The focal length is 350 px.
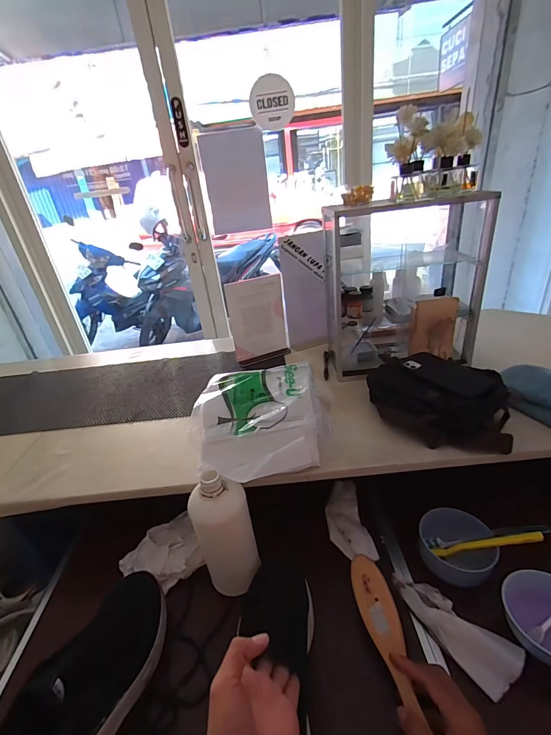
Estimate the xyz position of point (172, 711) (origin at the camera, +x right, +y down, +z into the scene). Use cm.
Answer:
(-13.1, 43.6, 43.8)

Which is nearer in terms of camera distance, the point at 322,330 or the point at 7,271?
the point at 322,330

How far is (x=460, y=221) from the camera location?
724 mm

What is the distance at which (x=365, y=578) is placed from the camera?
49.8 centimetres

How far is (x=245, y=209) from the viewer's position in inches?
63.74

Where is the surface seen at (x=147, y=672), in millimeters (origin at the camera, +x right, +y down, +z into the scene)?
(-168, 400, 452)

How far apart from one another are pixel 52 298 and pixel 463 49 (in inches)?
98.14

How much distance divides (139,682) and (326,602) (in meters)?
0.275

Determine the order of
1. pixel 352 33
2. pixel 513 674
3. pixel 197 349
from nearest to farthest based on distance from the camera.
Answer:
pixel 513 674
pixel 197 349
pixel 352 33

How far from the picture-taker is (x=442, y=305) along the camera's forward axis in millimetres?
725

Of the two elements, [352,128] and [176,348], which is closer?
[176,348]

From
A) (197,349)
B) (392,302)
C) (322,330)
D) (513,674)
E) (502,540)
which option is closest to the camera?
(513,674)

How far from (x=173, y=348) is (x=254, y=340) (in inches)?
12.48

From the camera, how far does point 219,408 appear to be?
1.929 ft

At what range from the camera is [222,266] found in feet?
7.937

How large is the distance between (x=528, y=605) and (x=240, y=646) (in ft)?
1.261

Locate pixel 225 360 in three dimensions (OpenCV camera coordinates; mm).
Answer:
(-135, -18, 929)

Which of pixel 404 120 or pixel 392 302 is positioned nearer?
pixel 404 120

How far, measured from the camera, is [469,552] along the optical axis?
542 millimetres

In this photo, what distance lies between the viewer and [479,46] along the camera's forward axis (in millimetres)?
1556

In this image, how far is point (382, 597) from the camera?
0.473m

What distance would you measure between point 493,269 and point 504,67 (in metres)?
0.985

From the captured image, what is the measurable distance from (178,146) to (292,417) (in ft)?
4.711
